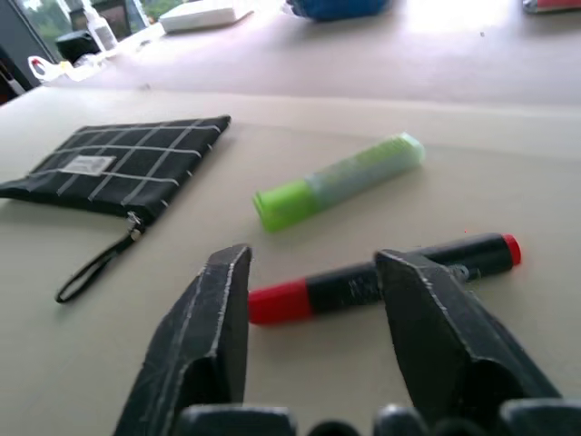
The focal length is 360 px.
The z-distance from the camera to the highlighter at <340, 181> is 21.0 cm.
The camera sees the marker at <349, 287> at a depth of 16.2 cm.
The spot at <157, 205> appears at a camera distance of 25.5 cm.
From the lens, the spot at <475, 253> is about 15.5 cm away.
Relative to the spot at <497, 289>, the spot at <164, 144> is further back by 16.0 cm.
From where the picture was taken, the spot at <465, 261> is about 15.5 cm away.
